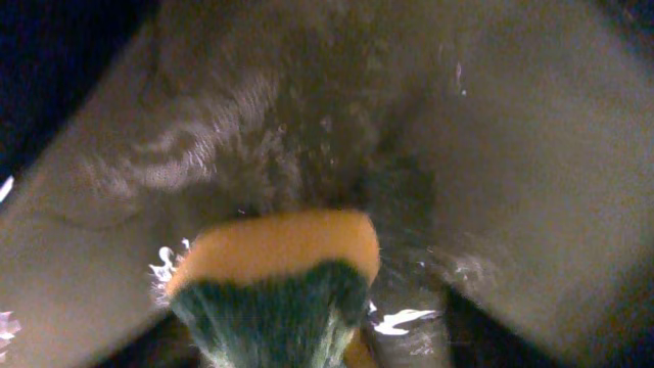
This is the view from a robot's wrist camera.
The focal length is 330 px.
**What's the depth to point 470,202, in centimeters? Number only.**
9

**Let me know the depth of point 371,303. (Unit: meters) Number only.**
0.10

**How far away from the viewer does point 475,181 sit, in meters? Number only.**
0.09

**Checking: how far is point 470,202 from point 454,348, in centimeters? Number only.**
4

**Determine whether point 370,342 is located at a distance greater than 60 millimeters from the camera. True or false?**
true

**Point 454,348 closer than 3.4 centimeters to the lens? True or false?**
false

